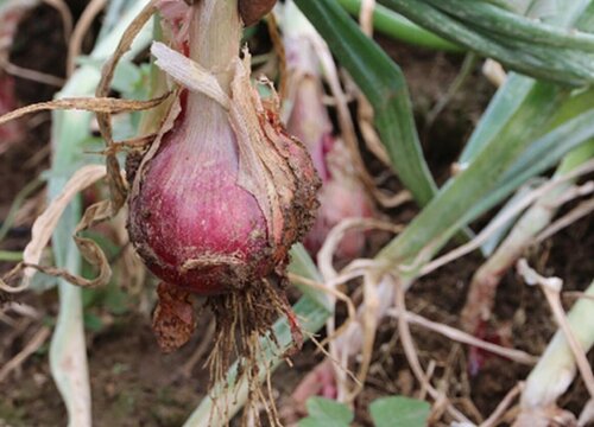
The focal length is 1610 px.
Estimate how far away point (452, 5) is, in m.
0.538
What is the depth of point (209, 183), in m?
0.474
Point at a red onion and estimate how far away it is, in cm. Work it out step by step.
Position in the image: (321, 141)
Endpoints: (288, 6), (352, 257)
Size in the image = sqrt((352 - 288)^2 + (257 - 6)^2) = 259 px
True size ≈ 11.5 cm
Distance from the camera = focal length * true size / size in the image = 1610 * 11.5 / 259 = 71.5 cm
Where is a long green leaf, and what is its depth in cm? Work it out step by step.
Position in the image: (474, 180)
Endpoints: (393, 263), (560, 90)
Size in the image = sqrt((560 - 393)^2 + (263 - 90)^2) = 240 px
True size ≈ 9.1 cm
Distance from the camera = focal length * true size / size in the image = 1610 * 9.1 / 240 = 61.0 cm
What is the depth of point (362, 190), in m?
0.726
